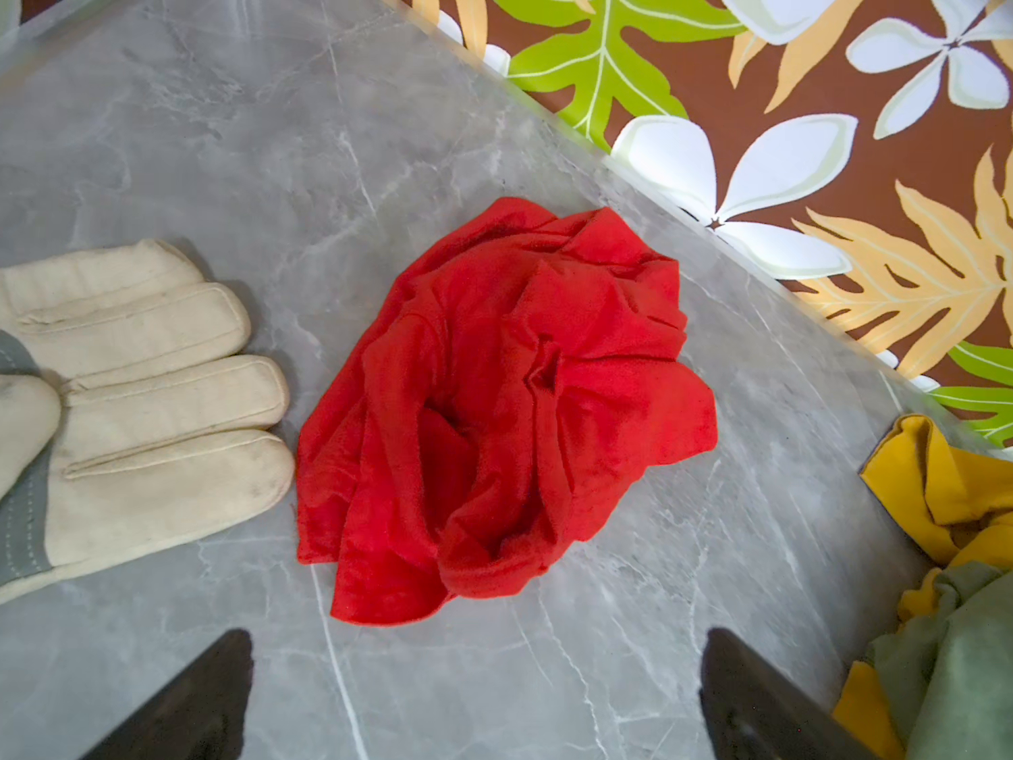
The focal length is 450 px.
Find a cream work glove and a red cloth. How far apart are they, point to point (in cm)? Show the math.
Cream work glove: at (93, 344), depth ≈ 20.8 cm
Red cloth: at (511, 392), depth ≈ 20.2 cm
Offset across the image ≈ 19.2 cm
Depth offset = 20.8 − 20.2 = 0.6 cm
Straight-line distance = √(offset across the image² + depth offset²) = √(19.2² + 0.6²) = 19.2 cm
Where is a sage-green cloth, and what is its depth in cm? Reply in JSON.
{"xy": [1001, 677], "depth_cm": 24.5}
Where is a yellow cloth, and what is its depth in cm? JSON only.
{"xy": [1001, 513], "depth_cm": 35.5}
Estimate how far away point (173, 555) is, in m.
0.205
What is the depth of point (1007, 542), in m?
0.320
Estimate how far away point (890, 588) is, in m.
0.340
